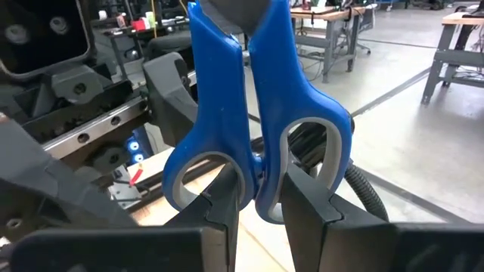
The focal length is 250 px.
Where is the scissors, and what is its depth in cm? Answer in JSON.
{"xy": [295, 104], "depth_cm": 8.1}
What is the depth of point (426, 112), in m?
2.397
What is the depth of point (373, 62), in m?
3.779
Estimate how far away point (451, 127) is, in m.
2.146
